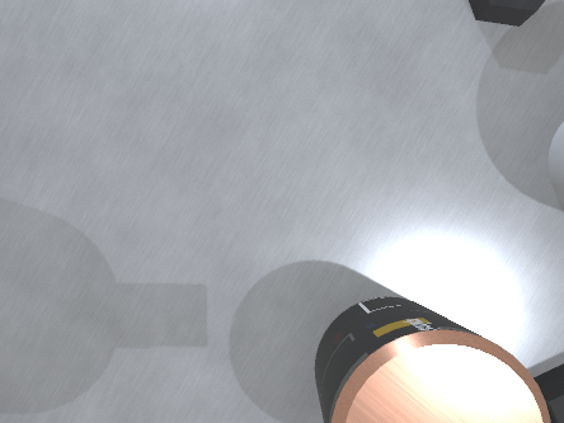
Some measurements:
Tell me the distance from the viewpoint to the spot at pixel 285,281. 29.5 cm
Is it the case that the spot at pixel 363,377 lies farther from the camera than the spot at pixel 461,132? no
For this image, determine the depth of the spot at pixel 422,48. 30.0 cm
camera to the spot at pixel 230,1 distance pls 30.1 cm
